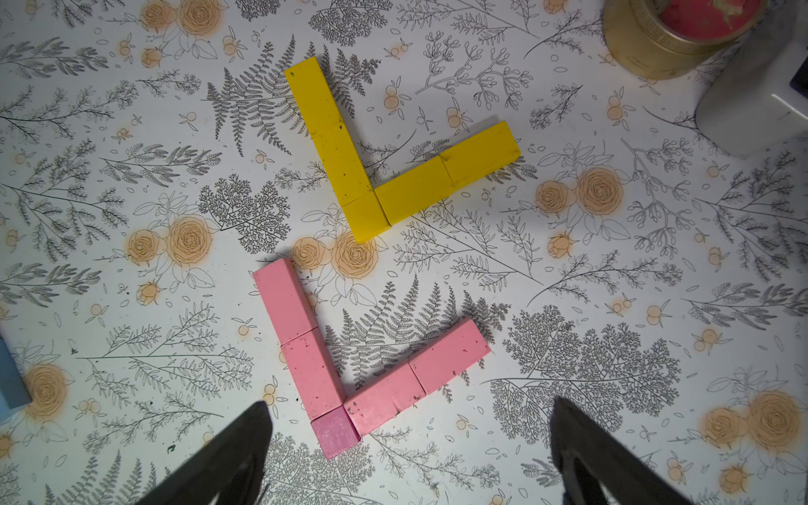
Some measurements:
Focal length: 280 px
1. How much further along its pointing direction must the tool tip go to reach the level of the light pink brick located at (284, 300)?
Roughly 12.9 centimetres ahead of the tips.
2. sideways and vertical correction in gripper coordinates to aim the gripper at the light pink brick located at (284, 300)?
Shift 10.3 centimetres to the left and 4.8 centimetres down.
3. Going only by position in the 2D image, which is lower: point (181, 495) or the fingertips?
Point (181, 495) is lower in the 2D image.
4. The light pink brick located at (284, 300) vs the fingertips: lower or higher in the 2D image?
In the 2D image, the light pink brick located at (284, 300) appears higher than the fingertips.
